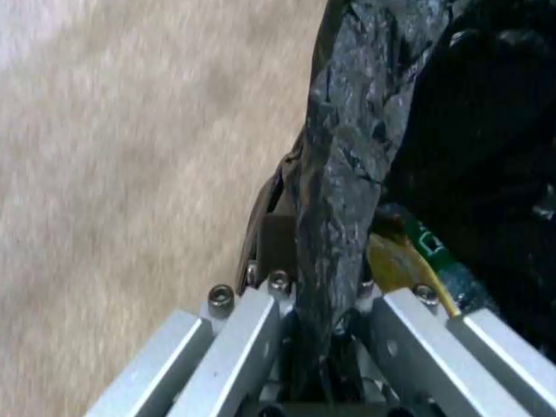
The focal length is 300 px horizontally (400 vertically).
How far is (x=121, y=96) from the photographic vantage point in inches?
14.18

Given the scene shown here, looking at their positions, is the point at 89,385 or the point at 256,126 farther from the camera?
the point at 256,126

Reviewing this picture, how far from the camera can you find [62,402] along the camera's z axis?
0.275 m

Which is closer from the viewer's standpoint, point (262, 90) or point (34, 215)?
point (34, 215)

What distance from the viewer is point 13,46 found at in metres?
0.337

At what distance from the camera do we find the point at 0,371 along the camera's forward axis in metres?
0.268

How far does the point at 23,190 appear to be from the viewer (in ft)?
1.005

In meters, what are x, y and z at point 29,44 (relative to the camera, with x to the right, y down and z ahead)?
(-0.298, -0.147, 0.343)

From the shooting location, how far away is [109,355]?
0.295m

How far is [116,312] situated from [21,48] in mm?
264

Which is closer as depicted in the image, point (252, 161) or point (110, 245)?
point (110, 245)

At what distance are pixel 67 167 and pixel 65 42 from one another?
0.127 meters

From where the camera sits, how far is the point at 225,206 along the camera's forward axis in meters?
0.366

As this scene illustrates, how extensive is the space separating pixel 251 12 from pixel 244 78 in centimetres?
9.2

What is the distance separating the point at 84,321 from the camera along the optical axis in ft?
0.970

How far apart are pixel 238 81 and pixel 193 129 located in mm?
86

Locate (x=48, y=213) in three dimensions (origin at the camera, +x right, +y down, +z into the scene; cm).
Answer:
(-24.7, 0.4, 30.8)
